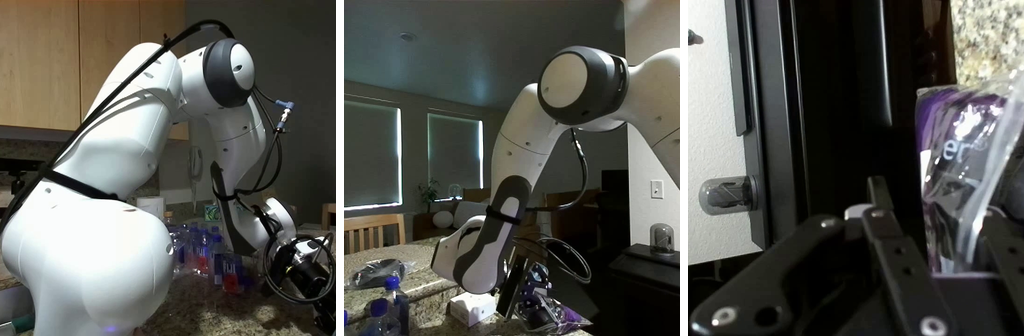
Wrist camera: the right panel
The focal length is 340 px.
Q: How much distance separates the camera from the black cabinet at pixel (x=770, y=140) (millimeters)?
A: Approximately 1072 mm.
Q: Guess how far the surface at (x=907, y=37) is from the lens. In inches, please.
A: Roughly 39.6 in.
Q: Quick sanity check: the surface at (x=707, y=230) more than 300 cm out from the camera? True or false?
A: false
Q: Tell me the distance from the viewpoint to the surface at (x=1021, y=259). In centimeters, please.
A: The camera is 9.5 cm from the surface at (x=1021, y=259).
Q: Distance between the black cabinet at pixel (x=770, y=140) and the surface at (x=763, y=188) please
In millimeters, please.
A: Best guess: 161 mm.
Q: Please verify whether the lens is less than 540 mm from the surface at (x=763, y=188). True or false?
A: false
